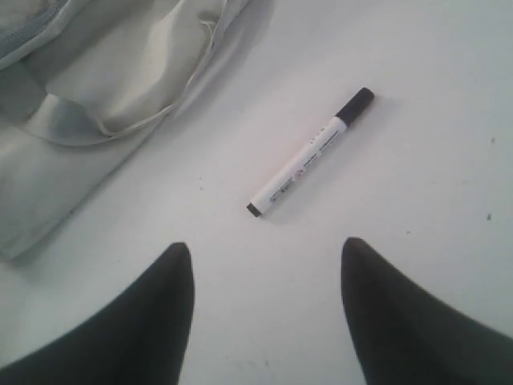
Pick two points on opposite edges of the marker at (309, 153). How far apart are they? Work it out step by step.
True size: about 13.6 cm
Opposite edges: (251, 212), (371, 92)
Size in pixels = sqrt((371 - 251)^2 + (212 - 92)^2) = 170 px
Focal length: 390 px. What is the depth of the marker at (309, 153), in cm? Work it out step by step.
Distance from the camera = focal length * true size / size in pixels = 390 * 13.6 / 170 = 31.2 cm
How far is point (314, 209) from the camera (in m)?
0.307
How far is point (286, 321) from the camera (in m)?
0.286
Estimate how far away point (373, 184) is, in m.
0.302
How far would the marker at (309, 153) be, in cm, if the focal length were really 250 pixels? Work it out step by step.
Distance from the camera = focal length * true size / size in pixels = 250 * 13.6 / 170 = 20.0 cm
